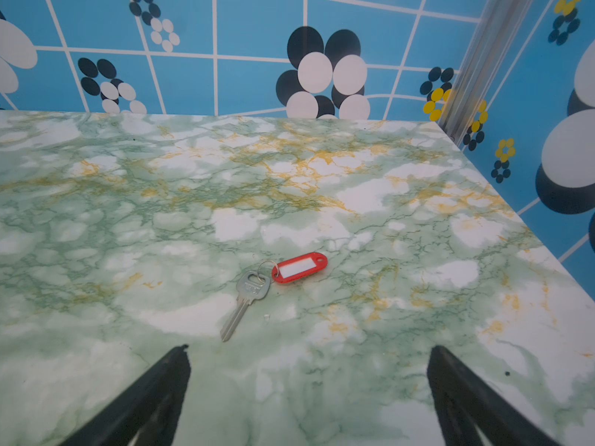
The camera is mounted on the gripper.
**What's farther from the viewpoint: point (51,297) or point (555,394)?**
That would be point (51,297).

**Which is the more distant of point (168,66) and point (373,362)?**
Farther: point (168,66)

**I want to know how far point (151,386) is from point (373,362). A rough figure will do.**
Straight line: 5 inches.

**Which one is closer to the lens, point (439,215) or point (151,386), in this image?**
Point (151,386) is closer to the camera.

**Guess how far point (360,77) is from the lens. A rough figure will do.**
I'd estimate 15 inches.

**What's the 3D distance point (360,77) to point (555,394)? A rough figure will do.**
About 16 inches.

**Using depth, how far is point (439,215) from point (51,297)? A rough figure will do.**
It's about 13 inches.

